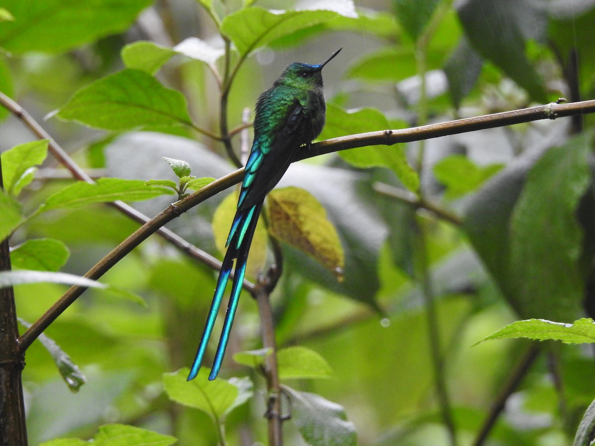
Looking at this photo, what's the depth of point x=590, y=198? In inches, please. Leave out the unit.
25.3
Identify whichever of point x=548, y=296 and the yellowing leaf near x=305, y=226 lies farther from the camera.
point x=548, y=296
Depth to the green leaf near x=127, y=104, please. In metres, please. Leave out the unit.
0.496
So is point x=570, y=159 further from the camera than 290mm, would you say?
Yes.
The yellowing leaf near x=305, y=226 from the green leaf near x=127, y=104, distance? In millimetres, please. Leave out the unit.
122
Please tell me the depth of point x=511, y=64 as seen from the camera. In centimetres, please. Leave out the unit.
59.6
